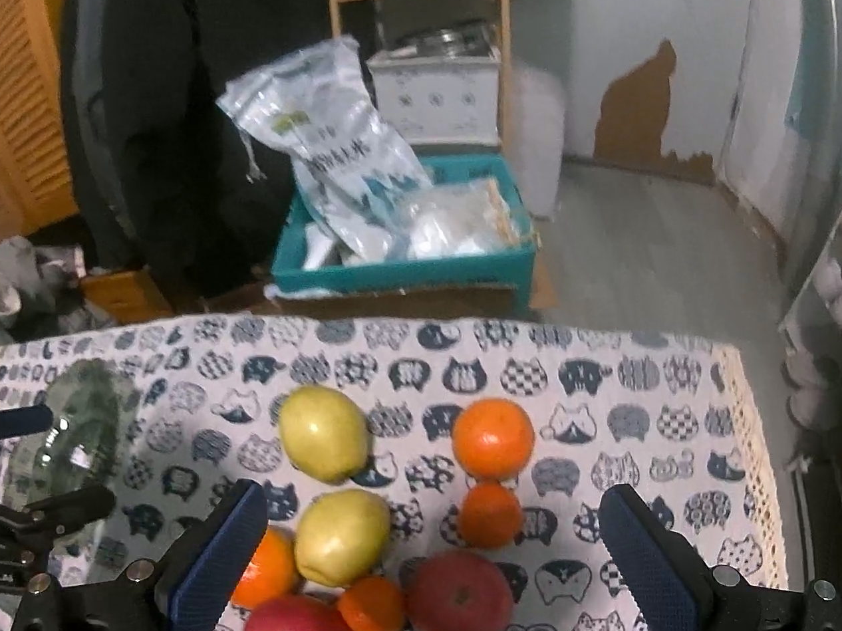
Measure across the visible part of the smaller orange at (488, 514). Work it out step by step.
Real span: about 4.6 cm
Opposite edges: (458, 511), (523, 518)
Span in pixels = sqrt((523 - 458)^2 + (518 - 511)^2) = 65 px
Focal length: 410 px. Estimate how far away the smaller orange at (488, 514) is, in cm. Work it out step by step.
Depth = focal length * real span / span in pixels = 410 * 4.6 / 65 = 29.0 cm
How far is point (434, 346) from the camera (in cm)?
38.1
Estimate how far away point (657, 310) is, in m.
0.910
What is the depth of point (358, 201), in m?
0.532
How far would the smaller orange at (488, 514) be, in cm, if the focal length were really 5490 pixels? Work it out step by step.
Depth = focal length * real span / span in pixels = 5490 * 4.6 / 65 = 388.5 cm
